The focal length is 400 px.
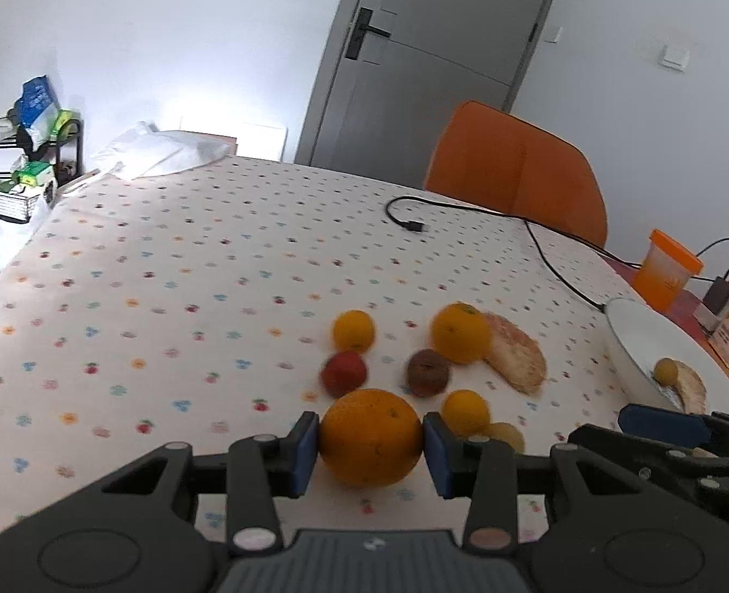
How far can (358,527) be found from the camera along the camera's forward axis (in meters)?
0.142

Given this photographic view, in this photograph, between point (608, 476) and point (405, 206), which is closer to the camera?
point (608, 476)

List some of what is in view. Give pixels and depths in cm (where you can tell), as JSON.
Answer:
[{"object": "brown fruit", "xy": [428, 373], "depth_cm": 21.0}, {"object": "orange cup", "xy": [665, 270], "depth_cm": 47.2}, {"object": "black cable", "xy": [464, 207]}, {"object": "peeled pomelo wedge", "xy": [516, 351], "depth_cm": 25.4}, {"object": "red fruit", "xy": [344, 374], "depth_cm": 19.0}, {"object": "orange chair", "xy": [519, 175], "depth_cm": 81.0}]

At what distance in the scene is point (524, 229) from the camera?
578mm

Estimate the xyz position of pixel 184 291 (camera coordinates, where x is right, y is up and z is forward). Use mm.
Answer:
(-111, 5, 232)

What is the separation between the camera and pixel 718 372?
30.5 centimetres

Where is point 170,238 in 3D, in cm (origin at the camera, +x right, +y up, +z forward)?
(-14.7, 4.6, 27.9)

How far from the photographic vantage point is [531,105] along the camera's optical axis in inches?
59.65

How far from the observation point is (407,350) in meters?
0.247

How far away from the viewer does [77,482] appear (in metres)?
0.116

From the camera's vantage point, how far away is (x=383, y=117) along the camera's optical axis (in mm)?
1610

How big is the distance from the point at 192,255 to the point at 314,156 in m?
1.512

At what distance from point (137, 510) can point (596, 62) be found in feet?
5.515

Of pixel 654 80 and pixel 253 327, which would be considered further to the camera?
pixel 654 80

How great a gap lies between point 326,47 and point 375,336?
5.112 feet

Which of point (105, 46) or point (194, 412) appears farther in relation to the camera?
point (105, 46)

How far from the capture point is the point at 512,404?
232 mm

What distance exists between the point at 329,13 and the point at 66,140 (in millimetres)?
1182
